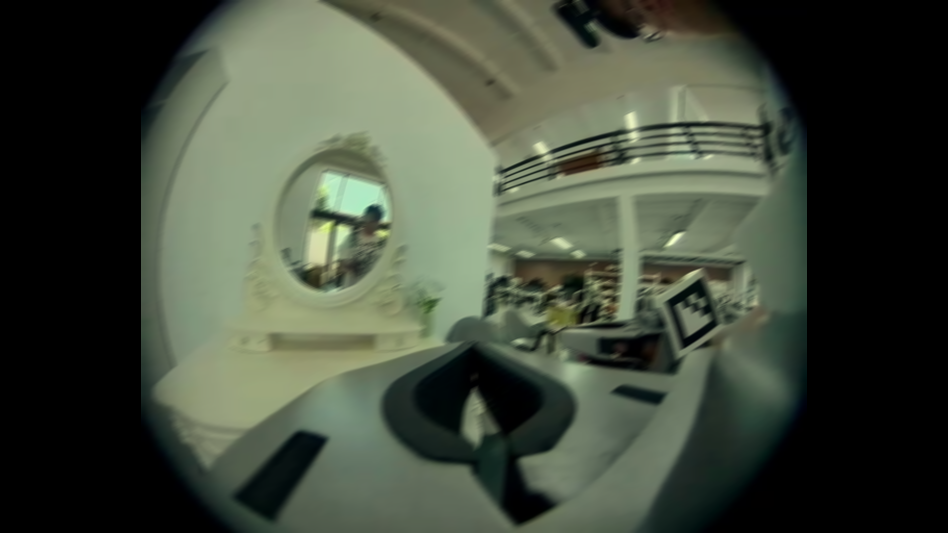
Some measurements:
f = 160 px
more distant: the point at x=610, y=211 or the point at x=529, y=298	the point at x=529, y=298
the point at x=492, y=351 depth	0.09 meters
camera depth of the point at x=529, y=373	0.07 meters
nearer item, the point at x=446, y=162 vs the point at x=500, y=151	the point at x=446, y=162
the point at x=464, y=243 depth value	0.95 meters
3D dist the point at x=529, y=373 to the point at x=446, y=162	1.00 meters
